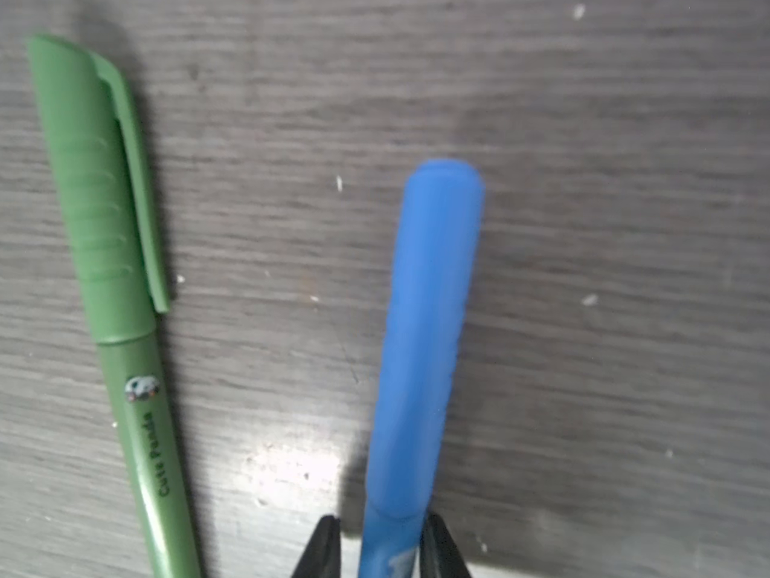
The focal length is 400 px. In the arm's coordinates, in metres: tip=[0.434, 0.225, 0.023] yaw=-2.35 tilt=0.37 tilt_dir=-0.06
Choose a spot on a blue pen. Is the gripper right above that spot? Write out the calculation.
Blue pen: at (386, 539)
Spot straight below the gripper: (378, 535)
Error right in the image ≈ 0.006 m
Error up in the image ≈ 0.011 m
Image right, in the arm's axes = (cos(yaw), sin(yaw)) = (cos(-2.35), sin(-2.35)) = (-0.703, -0.711)
Image up, in the arm's axes = (-sin(yaw), cos(yaw)) = (0.711, -0.703)
Move = error right × image right + error up × image up = 0.006 × (-0.703, -0.711) + 0.011 × (0.711, -0.703) = (0.004, -0.012) m
Target = tip + move = (0.434, 0.225) + (0.004, -0.012) = (0.438, 0.213) m
Distance to move = √(0.004² + (-0.012)²) = 0.013 m
Lined up (within 0.02 m)? 0.013 < 0.02, so yes
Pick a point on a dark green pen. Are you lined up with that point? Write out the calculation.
Dark green pen: at (89, 119)
Spot straight below the gripper: (378, 535)
Error right in the image ≈ -0.056 m
Error up in the image ≈ 0.087 m
Image right, in the arm's axes = (cos(yaw), sin(yaw)) = (cos(-2.35), sin(-2.35)) = (-0.703, -0.711)
Image up, in the arm's axes = (-sin(yaw), cos(yaw)) = (0.711, -0.703)
Move = error right × image right + error up × image up = -0.056 × (-0.703, -0.711) + 0.087 × (0.711, -0.703) = (0.101, -0.021) m
Target = tip + move = (0.434, 0.225) + (0.101, -0.021) = (0.535, 0.204) m
Distance to move = √(0.101² + (-0.021)²) = 0.103 m
Lined up (within 0.02 m)? 0.103 ≥ 0.02, so no
